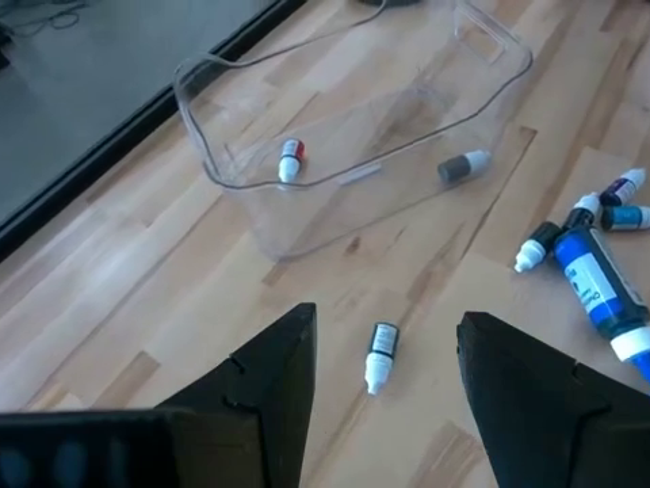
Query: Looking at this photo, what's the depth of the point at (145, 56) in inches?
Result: 88.5 inches
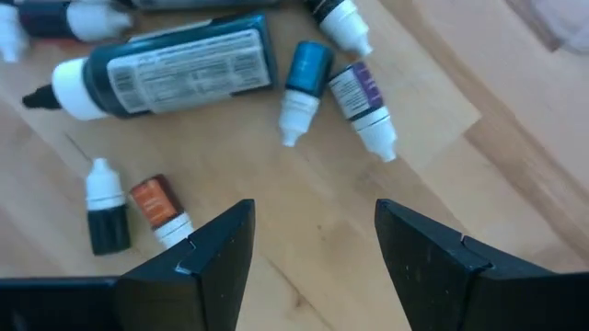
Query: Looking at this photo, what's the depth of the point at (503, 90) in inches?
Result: 5.9 inches
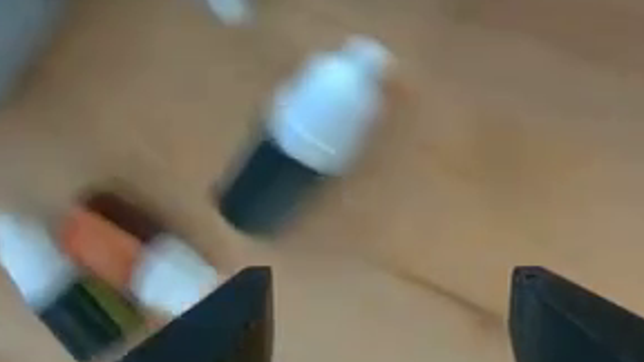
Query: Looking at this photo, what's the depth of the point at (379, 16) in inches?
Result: 5.5 inches
